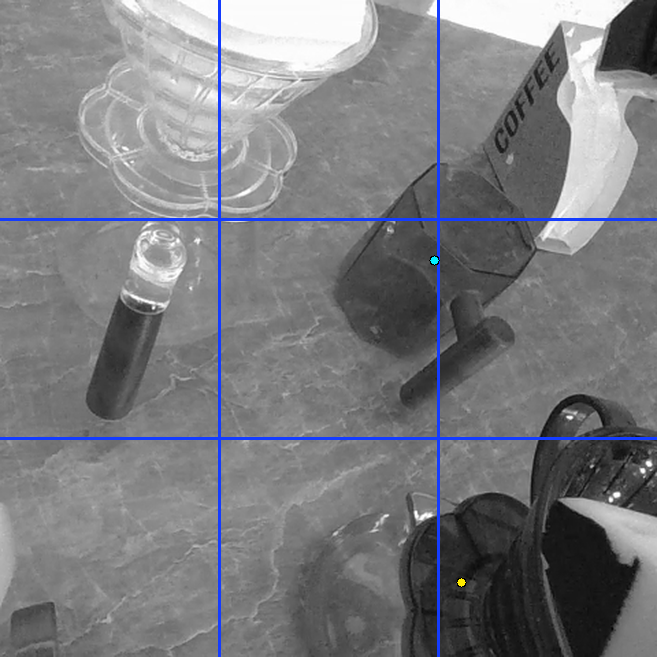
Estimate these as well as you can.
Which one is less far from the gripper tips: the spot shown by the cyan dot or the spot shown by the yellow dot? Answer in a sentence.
The jaws are nearer to one of the spot shown by the cyan dot and the spot shown by the yellow dot, namely the spot shown by the yellow dot.

